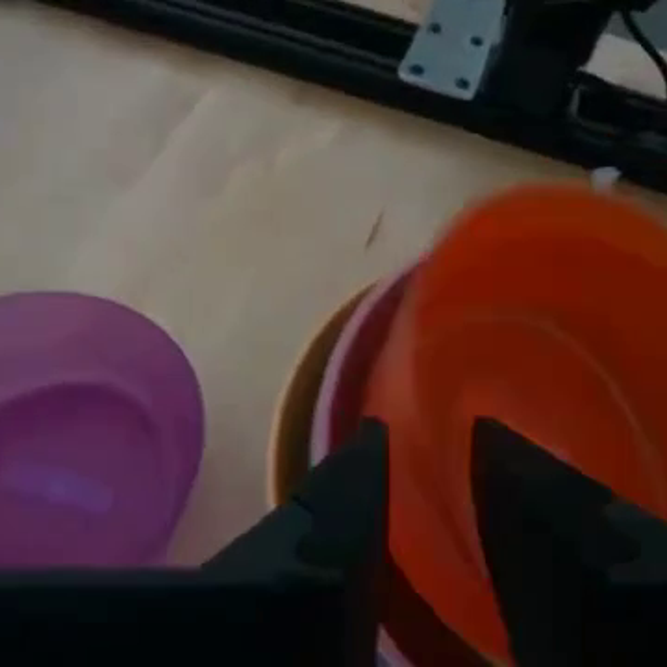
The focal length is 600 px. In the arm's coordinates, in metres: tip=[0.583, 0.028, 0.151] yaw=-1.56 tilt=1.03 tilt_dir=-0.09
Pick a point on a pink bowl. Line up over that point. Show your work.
Pink bowl: pixel (0, 451)
Going straight down, the gripper lands at: (347, 628)
Gap right in the image ≈ -0.140 m
Gap up in the image ≈ 0.059 m
Image right, in the arm's axes = (cos(yaw), sin(yaw)) = (cos(-1.56), sin(-1.56)) = (0.011, -1.000)
Image up, in the arm's axes = (-sin(yaw), cos(yaw)) = (1.000, 0.011)
Move = gap right × image right + gap up × image up = -0.140 × (0.011, -1.000) + 0.059 × (1.000, 0.011) = (0.057, 0.141) m
New position = tip + move = (0.583, 0.028) + (0.057, 0.141) = (0.640, 0.169) m
Length of the move = √(0.057² + 0.141²) = 0.152 m
Lined up already (within 0.02 m)? 0.152 ≥ 0.02, so no
